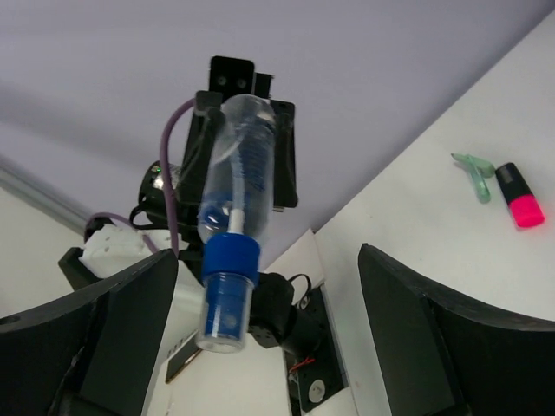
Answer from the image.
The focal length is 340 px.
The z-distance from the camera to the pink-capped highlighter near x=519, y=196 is 38.1 cm.
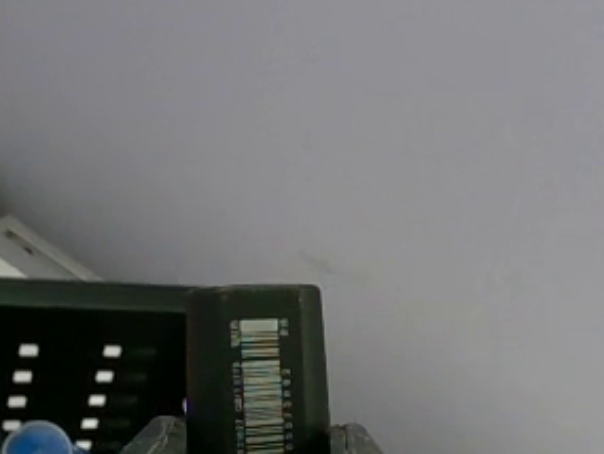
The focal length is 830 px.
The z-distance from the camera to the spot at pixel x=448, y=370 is 44.0 cm.
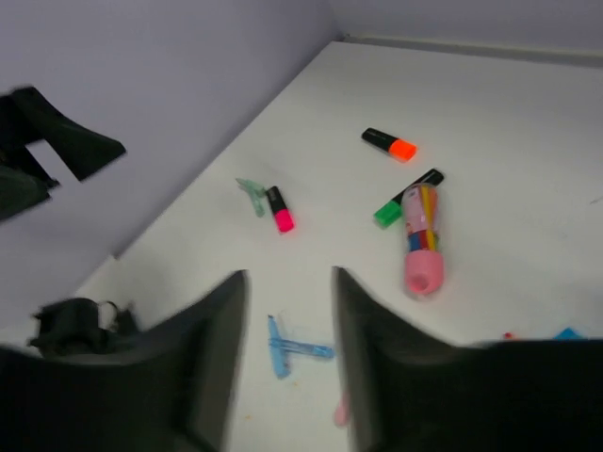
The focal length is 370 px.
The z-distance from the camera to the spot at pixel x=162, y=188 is 80.5 cm.
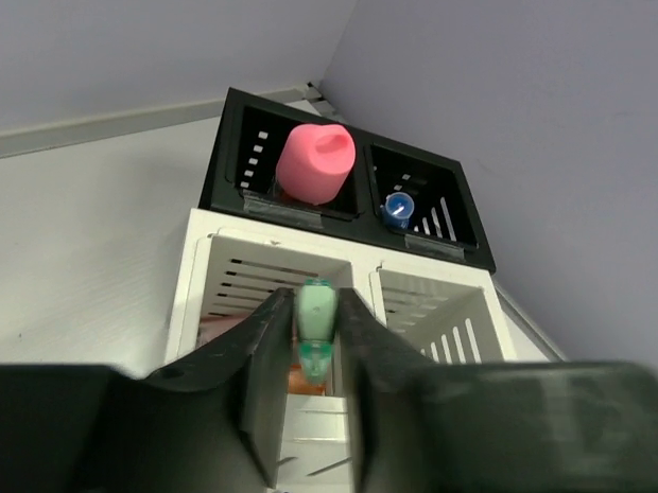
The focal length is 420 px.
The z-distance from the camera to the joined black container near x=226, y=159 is 22.5 cm.
